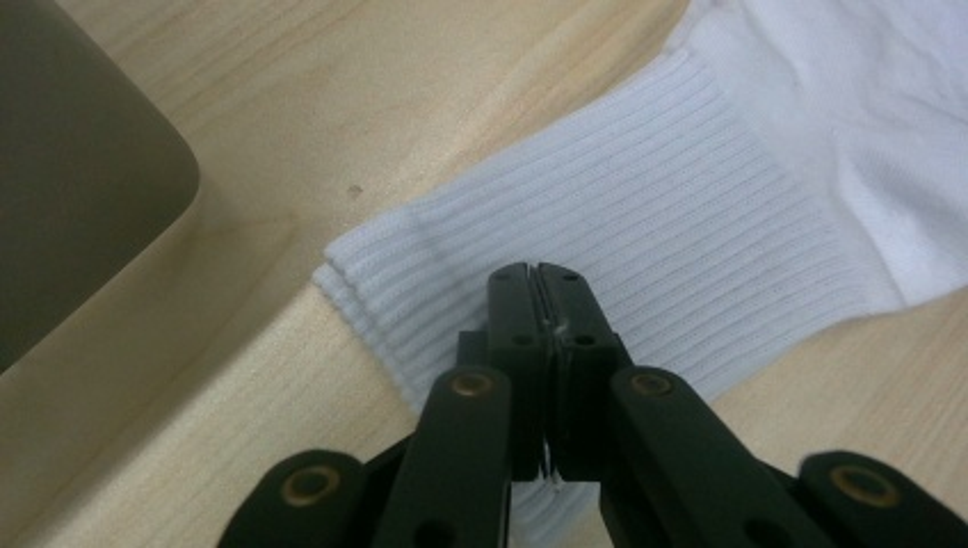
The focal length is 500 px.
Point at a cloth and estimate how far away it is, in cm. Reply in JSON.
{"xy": [745, 192], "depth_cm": 12.0}
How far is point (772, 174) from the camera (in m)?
0.122
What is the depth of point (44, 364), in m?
0.103
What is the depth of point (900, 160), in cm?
13.4
